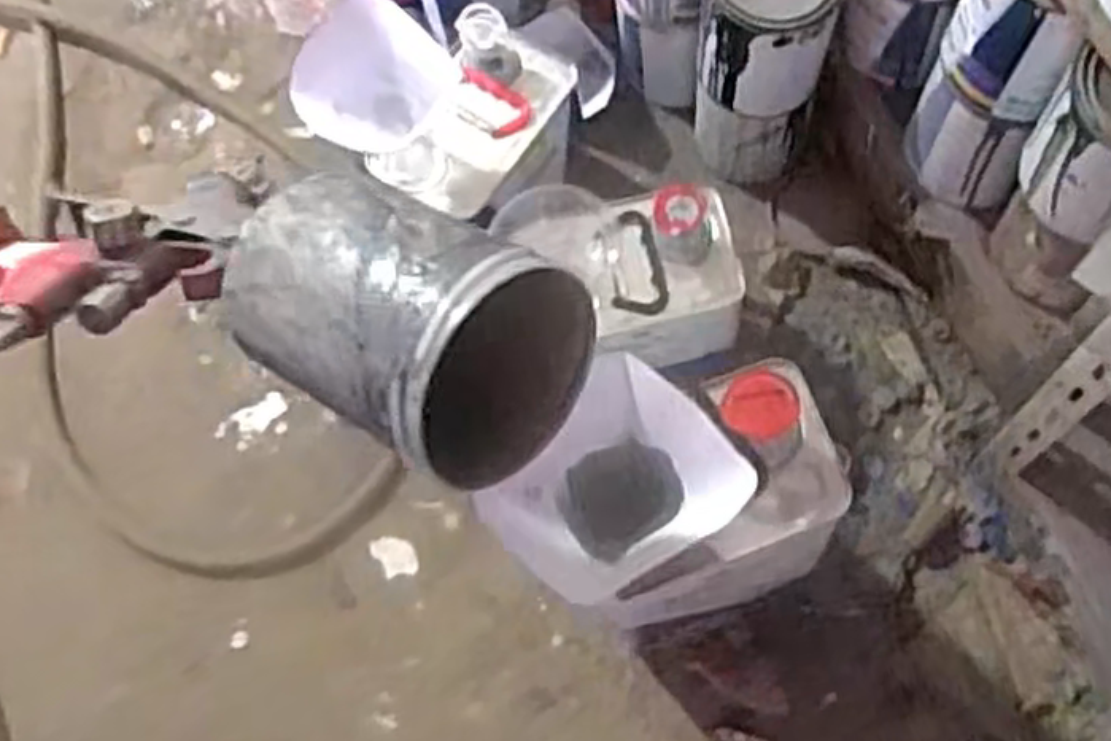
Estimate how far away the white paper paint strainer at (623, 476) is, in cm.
56.1
